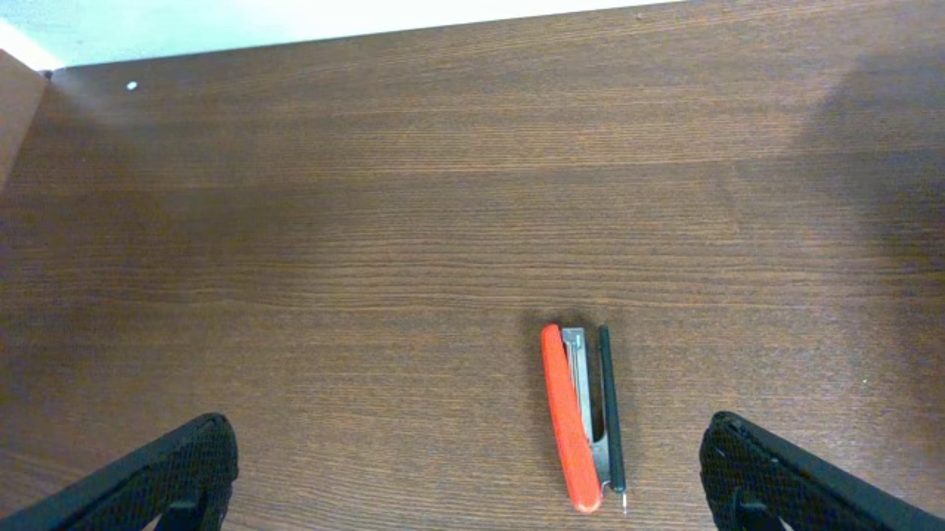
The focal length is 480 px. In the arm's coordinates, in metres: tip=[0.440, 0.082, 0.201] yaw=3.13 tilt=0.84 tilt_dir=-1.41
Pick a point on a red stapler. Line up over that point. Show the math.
Red stapler: pixel (579, 418)
Spot straight below the gripper: (535, 445)
Offset right in the image ≈ 0.027 m
Offset up in the image ≈ 0.014 m
Image right, in the arm's axes = (cos(yaw), sin(yaw)) = (cos(3.13), sin(3.13)) = (-1.000, 0.012)
Image up, in the arm's axes = (-sin(yaw), cos(yaw)) = (-0.012, -1.000)
Move = offset right × image right + offset up × image up = 0.027 × (-1.000, 0.012) + 0.014 × (-0.012, -1.000) = (-0.027, -0.014) m
Target = tip + move = (0.440, 0.082) + (-0.027, -0.014) = (0.413, 0.068) m
Distance to move = √((-0.027)² + (-0.014)²) = 0.030 m
Lined up before moving (within 0.02 m)? 0.030 ≥ 0.02, so no
